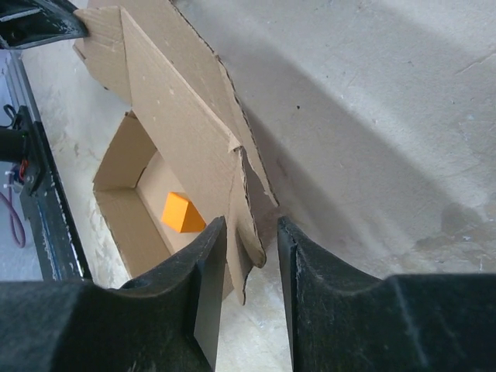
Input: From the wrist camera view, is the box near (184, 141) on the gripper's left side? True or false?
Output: true
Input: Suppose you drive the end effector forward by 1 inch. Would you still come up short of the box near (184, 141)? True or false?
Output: true
